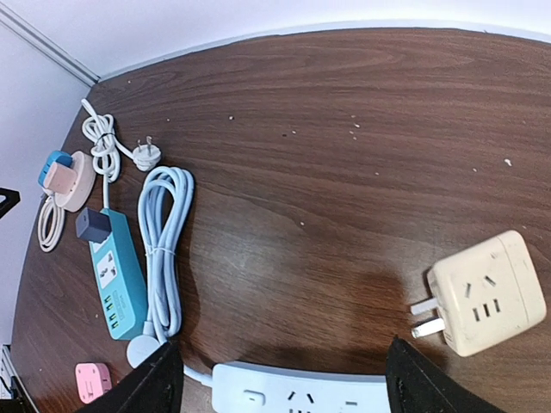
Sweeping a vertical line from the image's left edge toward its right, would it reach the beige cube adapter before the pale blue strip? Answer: no
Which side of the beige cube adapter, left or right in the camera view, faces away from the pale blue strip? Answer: right
